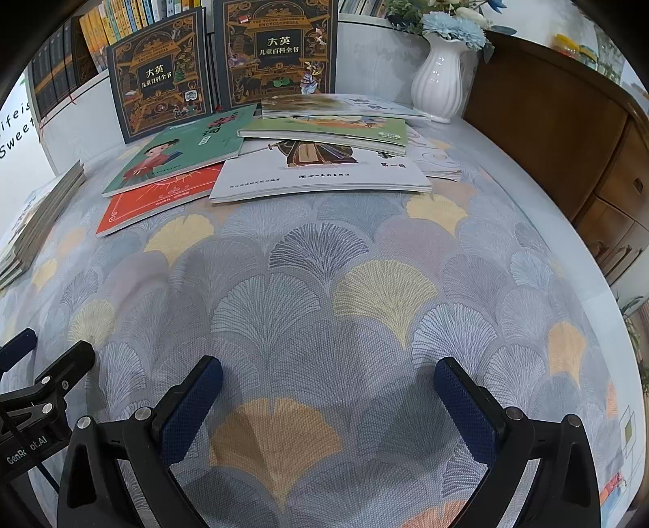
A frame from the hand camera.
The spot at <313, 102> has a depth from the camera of 11.3 inches.
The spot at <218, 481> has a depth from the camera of 3.1 inches.
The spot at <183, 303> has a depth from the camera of 5.0 inches.
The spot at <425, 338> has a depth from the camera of 4.7 inches.
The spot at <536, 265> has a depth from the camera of 6.1 inches.
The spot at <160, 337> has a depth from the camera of 4.5 inches.
